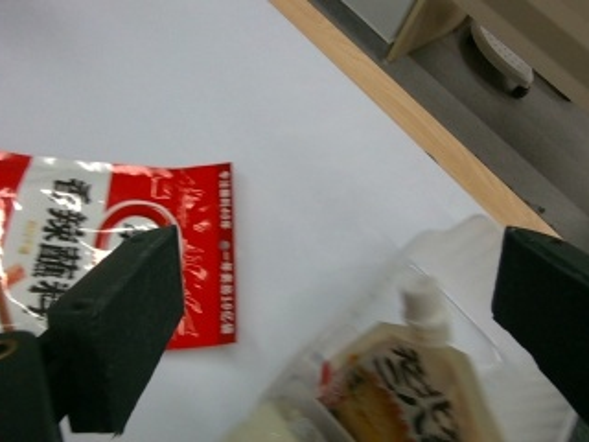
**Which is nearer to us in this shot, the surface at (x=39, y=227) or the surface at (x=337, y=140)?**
surface at (x=39, y=227)

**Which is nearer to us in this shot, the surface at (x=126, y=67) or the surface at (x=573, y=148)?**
surface at (x=126, y=67)

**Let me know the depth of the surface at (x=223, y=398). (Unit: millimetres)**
277

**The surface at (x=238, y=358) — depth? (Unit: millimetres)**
293

